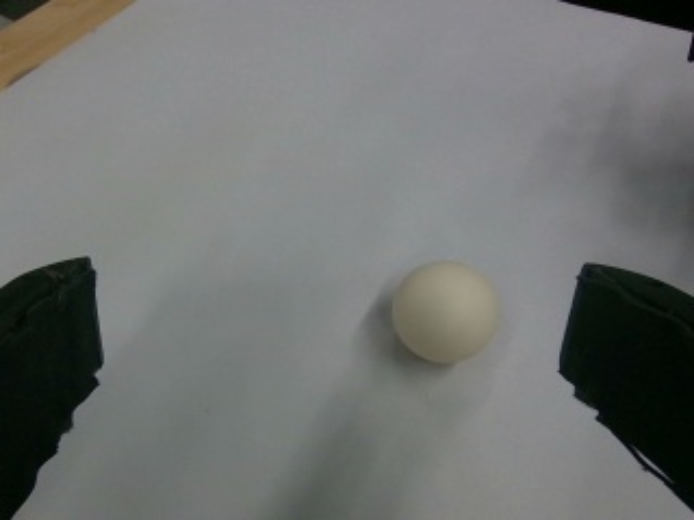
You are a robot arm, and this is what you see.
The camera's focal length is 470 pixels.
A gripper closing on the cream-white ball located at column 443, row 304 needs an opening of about 1.5 in.
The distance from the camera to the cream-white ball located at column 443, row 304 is 6.7 in.
